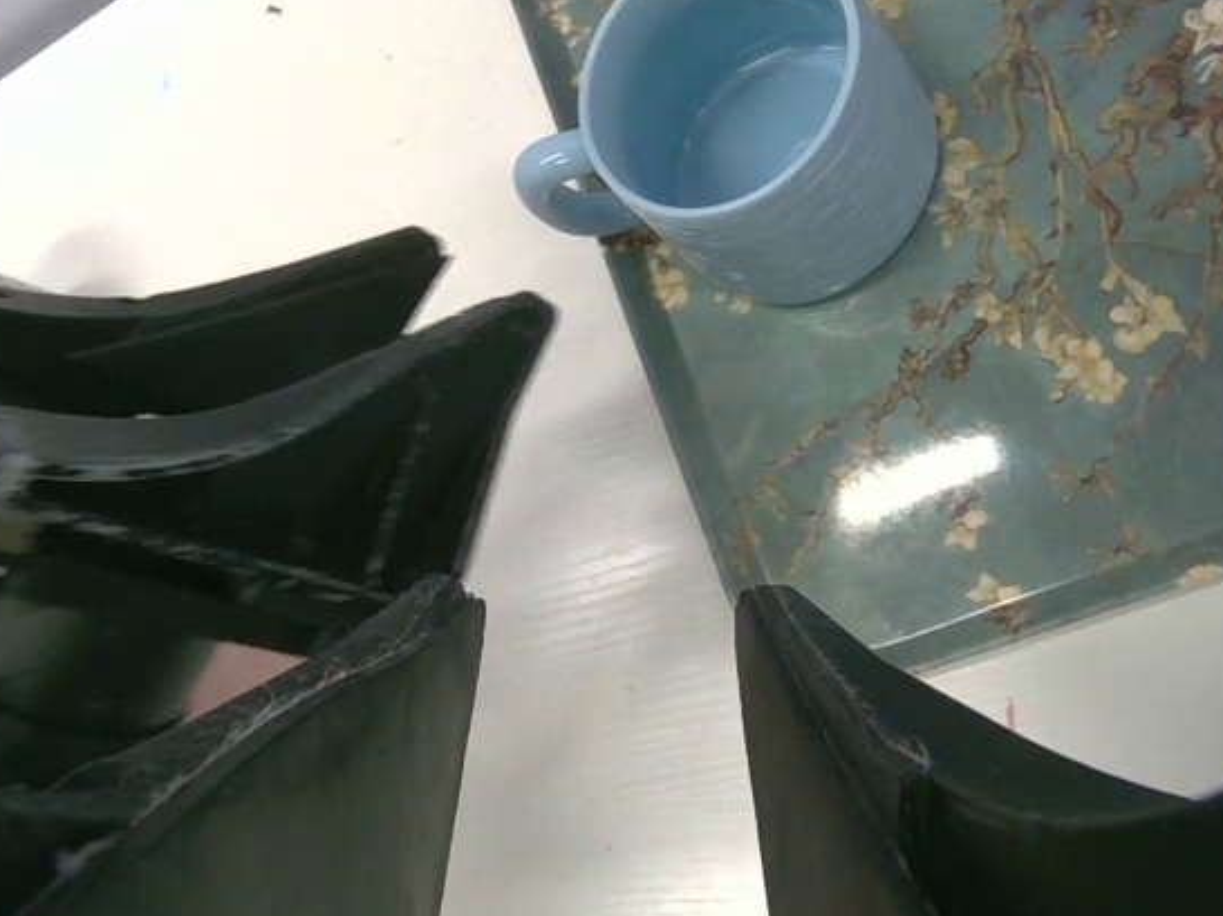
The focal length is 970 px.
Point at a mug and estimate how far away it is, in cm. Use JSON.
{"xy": [758, 139], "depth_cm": 37.0}
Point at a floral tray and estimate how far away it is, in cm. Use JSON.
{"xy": [1206, 341], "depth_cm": 29.7}
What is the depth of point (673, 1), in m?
0.310
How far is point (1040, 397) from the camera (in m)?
0.317
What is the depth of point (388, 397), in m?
0.205
